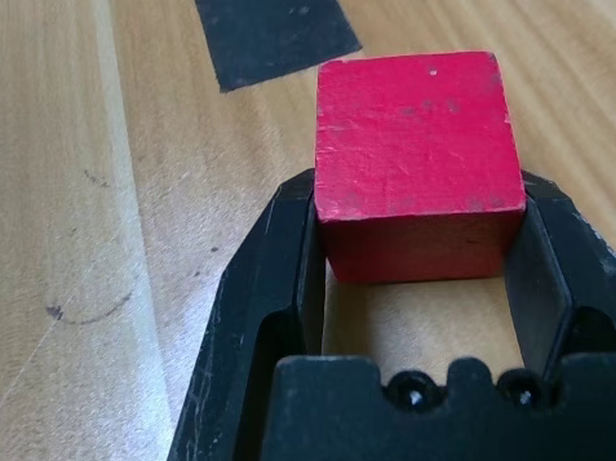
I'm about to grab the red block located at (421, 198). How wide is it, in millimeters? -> 40 mm
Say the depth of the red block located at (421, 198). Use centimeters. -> 9.6 cm
